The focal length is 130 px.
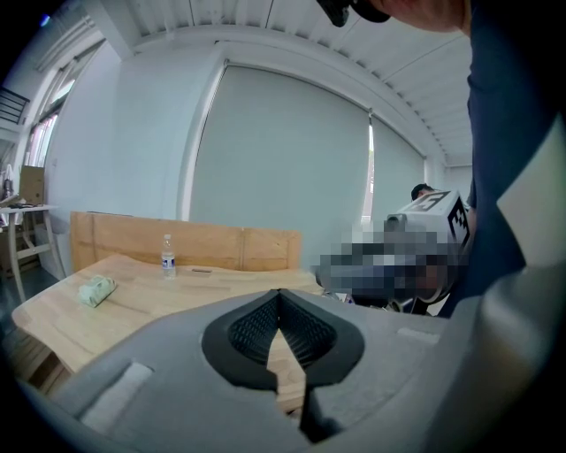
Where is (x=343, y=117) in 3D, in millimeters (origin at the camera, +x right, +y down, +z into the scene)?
(717, -1270, 1234)

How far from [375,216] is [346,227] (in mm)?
494

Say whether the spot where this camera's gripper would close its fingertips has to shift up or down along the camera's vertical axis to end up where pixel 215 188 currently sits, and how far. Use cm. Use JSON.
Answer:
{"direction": "up", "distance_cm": 35.1}

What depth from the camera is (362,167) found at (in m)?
1.37

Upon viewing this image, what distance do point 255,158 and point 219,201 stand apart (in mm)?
460

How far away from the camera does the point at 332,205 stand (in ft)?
4.30

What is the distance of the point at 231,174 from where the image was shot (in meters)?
1.01

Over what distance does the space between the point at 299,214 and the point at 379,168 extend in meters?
1.31

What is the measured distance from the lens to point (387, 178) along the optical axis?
4.898 ft

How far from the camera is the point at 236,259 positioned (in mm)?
849

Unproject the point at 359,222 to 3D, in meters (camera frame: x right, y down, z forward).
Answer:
(0.909, -0.031, 1.448)

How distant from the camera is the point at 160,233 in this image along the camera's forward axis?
689 millimetres

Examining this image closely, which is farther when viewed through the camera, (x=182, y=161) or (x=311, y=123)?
(x=311, y=123)

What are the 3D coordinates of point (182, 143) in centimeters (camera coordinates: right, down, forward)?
(-68.3, -55.8, 70.3)

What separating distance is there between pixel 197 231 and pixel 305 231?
90.6cm

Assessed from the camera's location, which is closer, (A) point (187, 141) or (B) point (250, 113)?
(A) point (187, 141)

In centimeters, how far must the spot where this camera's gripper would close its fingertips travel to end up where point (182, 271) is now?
84.0

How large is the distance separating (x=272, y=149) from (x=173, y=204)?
0.89 metres

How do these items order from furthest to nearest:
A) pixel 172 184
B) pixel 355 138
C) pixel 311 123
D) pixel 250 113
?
pixel 355 138, pixel 311 123, pixel 250 113, pixel 172 184

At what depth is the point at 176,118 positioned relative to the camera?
656 mm

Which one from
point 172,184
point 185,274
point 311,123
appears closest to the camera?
point 185,274

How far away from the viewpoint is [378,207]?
1.49m

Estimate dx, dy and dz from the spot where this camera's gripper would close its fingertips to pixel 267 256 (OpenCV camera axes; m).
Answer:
(-0.112, 0.163, 0.802)

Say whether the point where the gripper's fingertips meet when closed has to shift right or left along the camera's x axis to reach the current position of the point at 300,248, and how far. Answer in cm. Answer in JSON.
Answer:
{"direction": "right", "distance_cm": 12.5}

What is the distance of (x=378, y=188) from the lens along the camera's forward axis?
1.46m

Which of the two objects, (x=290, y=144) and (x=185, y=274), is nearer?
(x=185, y=274)

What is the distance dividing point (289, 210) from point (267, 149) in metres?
0.57
